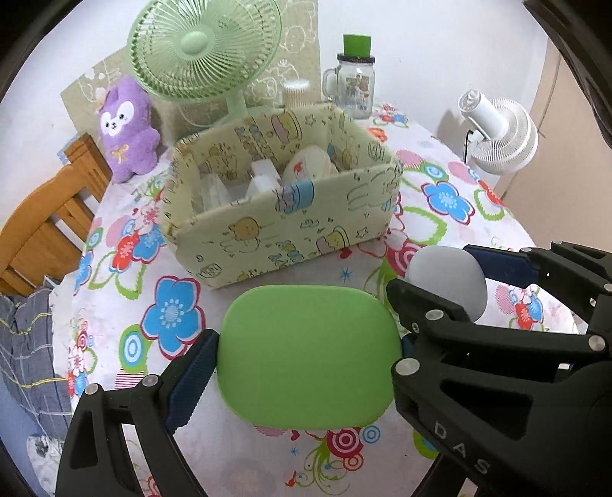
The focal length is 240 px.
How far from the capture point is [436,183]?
295 millimetres

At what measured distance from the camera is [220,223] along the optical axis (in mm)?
147

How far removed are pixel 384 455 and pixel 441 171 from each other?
386 mm

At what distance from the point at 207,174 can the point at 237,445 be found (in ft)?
0.977

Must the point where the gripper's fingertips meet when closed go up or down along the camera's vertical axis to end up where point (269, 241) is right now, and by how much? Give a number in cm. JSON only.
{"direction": "up", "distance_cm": 5.5}

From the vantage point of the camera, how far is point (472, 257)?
0.116 meters

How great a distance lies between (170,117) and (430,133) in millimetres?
567

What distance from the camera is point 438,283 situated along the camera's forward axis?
110 millimetres

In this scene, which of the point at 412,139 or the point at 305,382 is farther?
the point at 412,139

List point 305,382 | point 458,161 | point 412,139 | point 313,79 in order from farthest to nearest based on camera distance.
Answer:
point 313,79 > point 412,139 > point 458,161 > point 305,382

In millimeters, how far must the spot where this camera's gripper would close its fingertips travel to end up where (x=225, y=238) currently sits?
88

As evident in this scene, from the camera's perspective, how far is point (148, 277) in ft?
0.781

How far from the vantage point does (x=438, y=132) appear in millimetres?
647

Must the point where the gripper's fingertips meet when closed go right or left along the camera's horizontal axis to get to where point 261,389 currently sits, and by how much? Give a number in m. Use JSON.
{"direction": "left", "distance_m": 0.021}

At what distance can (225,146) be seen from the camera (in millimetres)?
238

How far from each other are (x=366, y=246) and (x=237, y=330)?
17.6 cm

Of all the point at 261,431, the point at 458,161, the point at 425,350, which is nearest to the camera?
the point at 425,350

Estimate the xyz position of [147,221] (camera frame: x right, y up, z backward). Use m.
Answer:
(-0.244, 0.070, -0.289)

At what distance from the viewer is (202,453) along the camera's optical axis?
0.144 meters

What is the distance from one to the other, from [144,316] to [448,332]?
0.907 ft

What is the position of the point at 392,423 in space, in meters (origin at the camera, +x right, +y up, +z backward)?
(0.070, -0.130, -0.155)

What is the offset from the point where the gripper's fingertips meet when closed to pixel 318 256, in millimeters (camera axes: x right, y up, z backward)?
(10, 46, -102)

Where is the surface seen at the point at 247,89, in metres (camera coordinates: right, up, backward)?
(-0.136, 0.398, -0.400)

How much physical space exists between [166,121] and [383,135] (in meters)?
0.467

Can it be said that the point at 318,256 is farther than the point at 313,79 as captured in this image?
No

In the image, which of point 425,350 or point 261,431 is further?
point 261,431

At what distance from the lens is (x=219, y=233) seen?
0.154 metres
